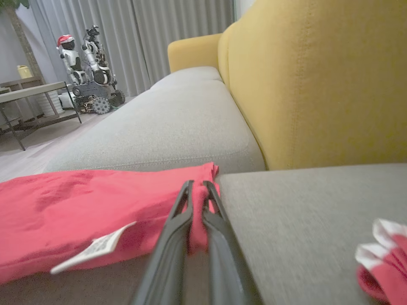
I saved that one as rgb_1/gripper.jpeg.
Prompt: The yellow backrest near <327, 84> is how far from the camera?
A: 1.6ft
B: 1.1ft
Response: B

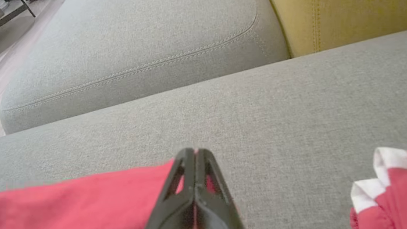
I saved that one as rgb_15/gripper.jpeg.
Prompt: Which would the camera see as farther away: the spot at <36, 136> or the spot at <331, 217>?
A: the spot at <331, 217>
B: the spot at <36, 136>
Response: B

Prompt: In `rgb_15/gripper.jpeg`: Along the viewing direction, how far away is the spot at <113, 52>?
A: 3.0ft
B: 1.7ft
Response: B

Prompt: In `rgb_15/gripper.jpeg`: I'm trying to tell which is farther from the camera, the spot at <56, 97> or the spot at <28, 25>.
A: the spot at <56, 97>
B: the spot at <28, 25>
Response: B

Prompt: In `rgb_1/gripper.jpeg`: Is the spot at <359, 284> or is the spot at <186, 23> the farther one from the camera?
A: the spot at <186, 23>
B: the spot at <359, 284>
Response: A

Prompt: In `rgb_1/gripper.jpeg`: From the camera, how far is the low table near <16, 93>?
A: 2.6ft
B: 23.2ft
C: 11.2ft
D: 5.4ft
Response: D

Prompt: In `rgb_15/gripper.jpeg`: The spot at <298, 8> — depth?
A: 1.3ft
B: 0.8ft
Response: A

